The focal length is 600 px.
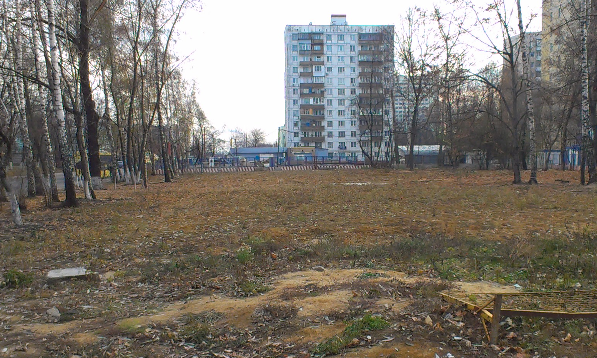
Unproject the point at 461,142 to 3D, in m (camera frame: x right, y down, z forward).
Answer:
(15.11, -3.38, 54.94)

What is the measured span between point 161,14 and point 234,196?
1503cm

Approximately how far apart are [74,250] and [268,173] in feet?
154

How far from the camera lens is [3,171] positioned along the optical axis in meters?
16.1

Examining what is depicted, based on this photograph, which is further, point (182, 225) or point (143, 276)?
point (182, 225)

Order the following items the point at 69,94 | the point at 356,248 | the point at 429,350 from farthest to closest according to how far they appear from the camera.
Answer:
the point at 69,94 > the point at 356,248 > the point at 429,350

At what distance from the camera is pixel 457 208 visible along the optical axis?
1704 centimetres

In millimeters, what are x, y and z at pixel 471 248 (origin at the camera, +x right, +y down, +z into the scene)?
(2871, 1145, 9712)

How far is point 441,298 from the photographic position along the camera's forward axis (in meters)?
6.47

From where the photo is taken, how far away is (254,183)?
37.4 meters

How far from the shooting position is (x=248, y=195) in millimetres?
25293

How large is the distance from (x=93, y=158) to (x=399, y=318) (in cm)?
2988

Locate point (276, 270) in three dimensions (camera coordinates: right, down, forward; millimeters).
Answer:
(-311, 1352, 8866)

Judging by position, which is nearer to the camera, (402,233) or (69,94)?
(402,233)

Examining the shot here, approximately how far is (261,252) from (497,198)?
12.9 meters

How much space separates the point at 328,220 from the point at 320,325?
8.79m

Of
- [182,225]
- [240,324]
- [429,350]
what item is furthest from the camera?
[182,225]

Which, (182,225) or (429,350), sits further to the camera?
(182,225)

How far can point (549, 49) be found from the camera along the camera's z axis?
155 feet

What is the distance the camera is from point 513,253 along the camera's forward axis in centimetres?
909

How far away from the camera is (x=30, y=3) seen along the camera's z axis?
803 inches

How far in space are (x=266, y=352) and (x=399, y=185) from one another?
25.8 m

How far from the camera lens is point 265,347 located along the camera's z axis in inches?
223
